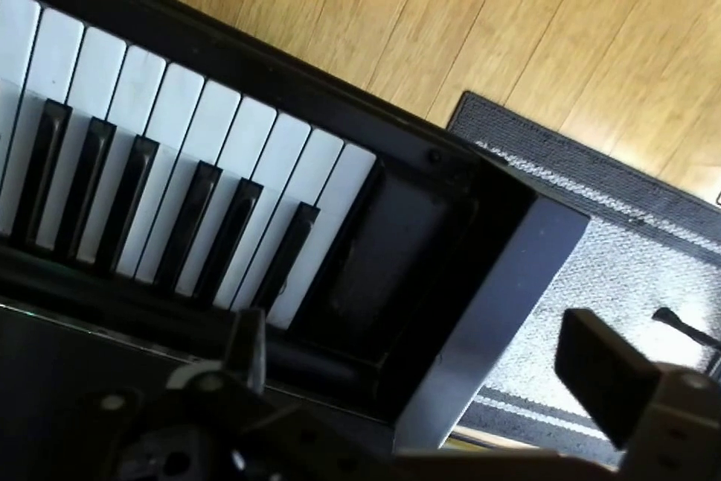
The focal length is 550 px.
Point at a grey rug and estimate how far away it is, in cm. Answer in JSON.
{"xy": [667, 252], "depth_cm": 132.4}
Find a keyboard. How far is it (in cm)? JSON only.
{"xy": [91, 151], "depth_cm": 33.3}
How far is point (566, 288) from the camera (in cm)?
135.3
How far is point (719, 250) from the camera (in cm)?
133.8
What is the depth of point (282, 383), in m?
0.396
